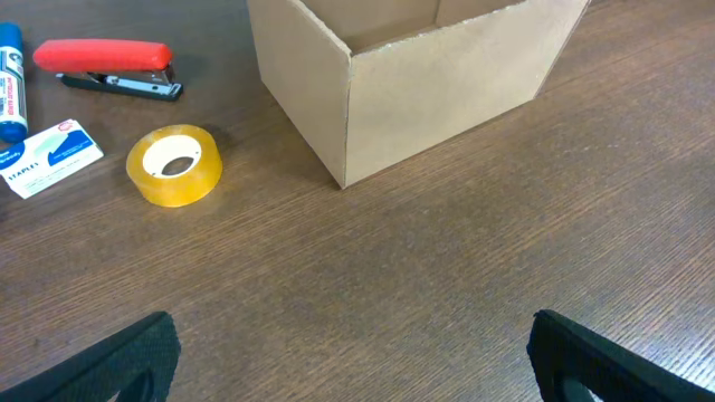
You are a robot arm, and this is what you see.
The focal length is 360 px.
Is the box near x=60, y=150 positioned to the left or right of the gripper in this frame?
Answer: left
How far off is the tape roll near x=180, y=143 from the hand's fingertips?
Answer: 20.4 cm
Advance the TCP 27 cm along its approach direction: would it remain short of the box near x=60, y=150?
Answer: no
